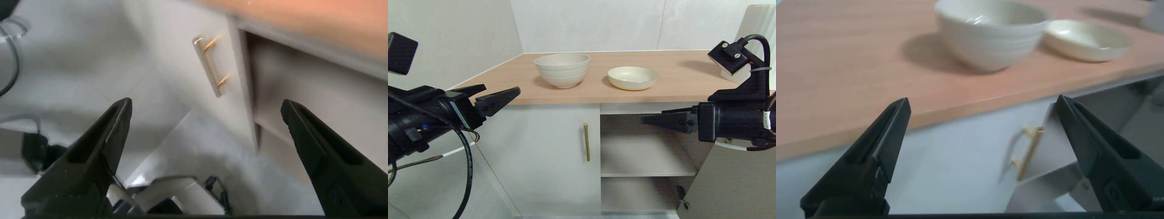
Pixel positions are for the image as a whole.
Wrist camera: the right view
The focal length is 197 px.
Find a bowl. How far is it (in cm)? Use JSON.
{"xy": [991, 30], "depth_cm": 18.2}
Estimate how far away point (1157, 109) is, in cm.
49.8
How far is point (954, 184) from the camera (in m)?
0.323
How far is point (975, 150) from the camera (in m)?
0.279
